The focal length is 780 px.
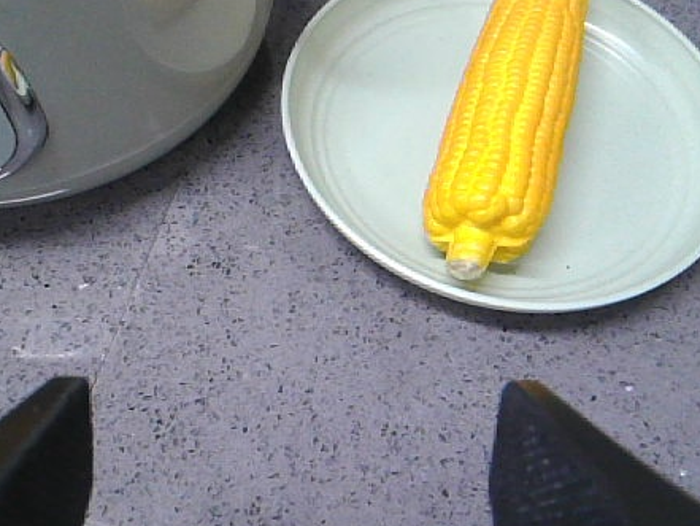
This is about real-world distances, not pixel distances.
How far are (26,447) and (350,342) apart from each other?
0.758ft

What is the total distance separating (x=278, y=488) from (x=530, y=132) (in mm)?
166

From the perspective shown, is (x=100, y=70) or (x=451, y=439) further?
(x=451, y=439)

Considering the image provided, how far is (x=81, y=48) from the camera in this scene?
25.8 cm

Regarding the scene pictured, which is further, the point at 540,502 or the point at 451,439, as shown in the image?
the point at 451,439

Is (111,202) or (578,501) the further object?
(111,202)

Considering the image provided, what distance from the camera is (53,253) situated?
327 millimetres

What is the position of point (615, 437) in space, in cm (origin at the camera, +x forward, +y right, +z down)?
(30.9, 10.0, 6.6)

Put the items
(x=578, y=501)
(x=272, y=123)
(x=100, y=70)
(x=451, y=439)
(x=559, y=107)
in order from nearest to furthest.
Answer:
(x=578, y=501) < (x=100, y=70) < (x=451, y=439) < (x=559, y=107) < (x=272, y=123)

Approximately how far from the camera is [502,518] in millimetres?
111

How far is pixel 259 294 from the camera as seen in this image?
32.6 centimetres

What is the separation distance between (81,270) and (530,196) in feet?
0.60

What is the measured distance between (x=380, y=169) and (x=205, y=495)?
15.8 cm

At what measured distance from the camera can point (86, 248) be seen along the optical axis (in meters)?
0.33

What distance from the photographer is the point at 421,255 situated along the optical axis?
12.99 inches

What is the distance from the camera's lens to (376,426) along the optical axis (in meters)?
0.30

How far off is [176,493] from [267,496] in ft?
0.11

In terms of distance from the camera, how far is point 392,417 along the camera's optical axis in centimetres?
30.5

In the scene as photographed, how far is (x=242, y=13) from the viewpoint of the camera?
12.48 inches

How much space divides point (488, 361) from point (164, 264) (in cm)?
13.9

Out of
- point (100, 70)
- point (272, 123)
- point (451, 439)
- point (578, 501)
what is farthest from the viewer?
point (272, 123)

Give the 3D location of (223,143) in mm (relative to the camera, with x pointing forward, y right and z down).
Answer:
(363, -59, -56)

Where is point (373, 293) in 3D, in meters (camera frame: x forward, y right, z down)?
(0.330, 0.010, 0.013)
